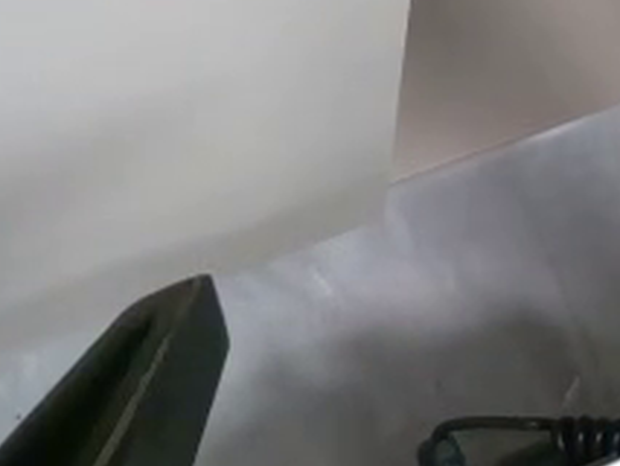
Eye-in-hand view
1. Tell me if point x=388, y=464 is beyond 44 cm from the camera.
yes
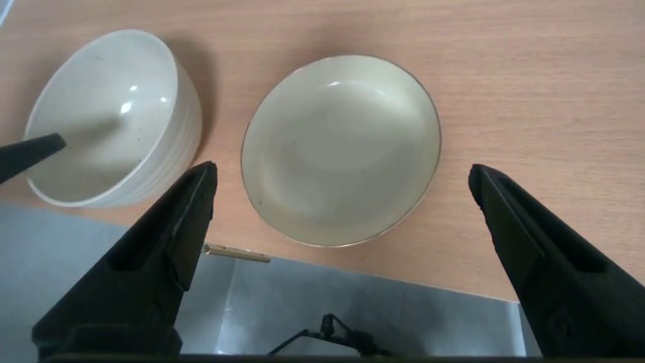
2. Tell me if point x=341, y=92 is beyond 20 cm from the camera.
yes
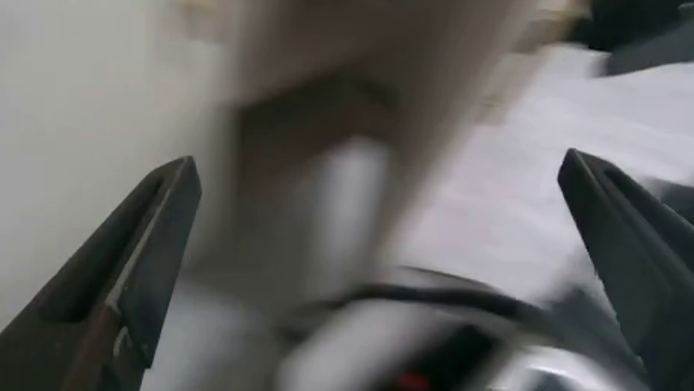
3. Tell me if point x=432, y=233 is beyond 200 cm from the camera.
no
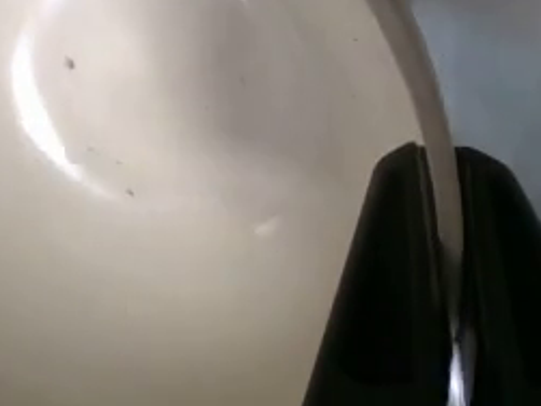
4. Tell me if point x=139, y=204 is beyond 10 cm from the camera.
yes
